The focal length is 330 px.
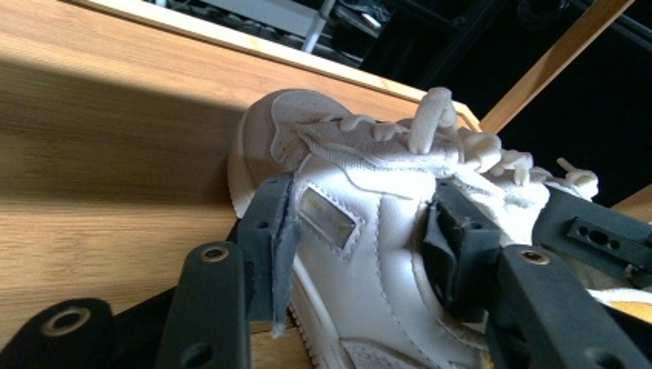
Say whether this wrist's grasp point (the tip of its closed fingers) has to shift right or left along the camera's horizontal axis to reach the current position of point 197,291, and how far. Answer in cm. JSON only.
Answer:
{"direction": "left", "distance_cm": 3.2}

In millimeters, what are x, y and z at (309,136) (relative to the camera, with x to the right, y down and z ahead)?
(-5, -15, 106)

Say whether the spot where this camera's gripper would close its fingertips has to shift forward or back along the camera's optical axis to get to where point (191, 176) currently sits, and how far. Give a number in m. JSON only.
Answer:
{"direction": "forward", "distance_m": 0.031}

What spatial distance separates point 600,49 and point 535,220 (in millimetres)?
1145

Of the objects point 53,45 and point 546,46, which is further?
point 546,46

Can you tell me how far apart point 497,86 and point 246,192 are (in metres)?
1.416

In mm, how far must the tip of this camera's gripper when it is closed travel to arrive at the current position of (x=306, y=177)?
25

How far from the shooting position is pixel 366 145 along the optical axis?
113 millimetres

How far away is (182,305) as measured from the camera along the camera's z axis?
0.178 feet

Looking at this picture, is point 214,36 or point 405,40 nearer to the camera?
point 214,36

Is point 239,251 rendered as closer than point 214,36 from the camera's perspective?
Yes

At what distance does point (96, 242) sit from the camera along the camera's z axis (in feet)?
0.358

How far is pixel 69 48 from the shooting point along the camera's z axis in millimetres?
158

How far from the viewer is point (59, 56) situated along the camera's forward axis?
152 millimetres

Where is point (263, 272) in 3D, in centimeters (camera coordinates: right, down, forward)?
(-1.4, 2.0, 7.4)

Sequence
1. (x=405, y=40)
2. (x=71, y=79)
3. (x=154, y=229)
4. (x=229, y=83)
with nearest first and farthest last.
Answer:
(x=154, y=229), (x=71, y=79), (x=229, y=83), (x=405, y=40)

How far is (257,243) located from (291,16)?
1925 millimetres

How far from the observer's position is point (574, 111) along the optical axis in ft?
3.323

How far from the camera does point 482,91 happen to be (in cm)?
134.0

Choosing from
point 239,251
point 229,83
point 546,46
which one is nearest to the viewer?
point 239,251

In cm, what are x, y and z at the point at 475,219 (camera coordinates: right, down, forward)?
(3.5, 0.8, 7.7)

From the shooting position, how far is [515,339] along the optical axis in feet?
0.218

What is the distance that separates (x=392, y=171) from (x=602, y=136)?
118.3 cm

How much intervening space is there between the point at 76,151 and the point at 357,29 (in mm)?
1963

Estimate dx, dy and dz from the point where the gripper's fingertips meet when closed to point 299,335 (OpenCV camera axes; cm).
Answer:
(-1.9, 4.5, 0.1)

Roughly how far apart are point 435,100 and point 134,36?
177 mm

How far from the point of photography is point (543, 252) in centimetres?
6.9
